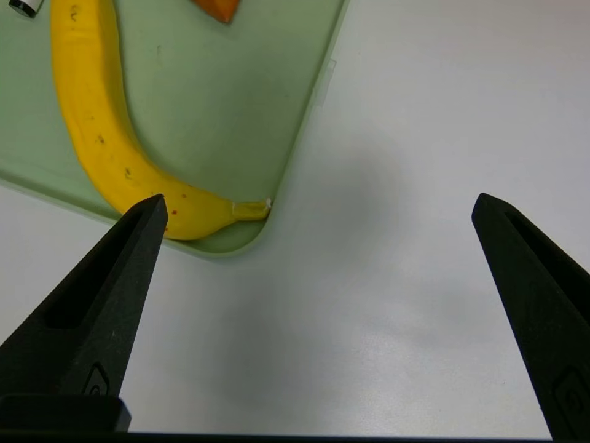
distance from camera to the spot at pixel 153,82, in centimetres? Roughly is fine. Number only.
25

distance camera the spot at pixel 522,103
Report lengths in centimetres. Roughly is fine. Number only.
24

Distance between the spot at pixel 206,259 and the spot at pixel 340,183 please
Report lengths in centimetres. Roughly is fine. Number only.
9

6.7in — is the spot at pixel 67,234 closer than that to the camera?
no

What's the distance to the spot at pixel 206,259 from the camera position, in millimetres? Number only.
241

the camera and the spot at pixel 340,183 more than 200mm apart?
yes

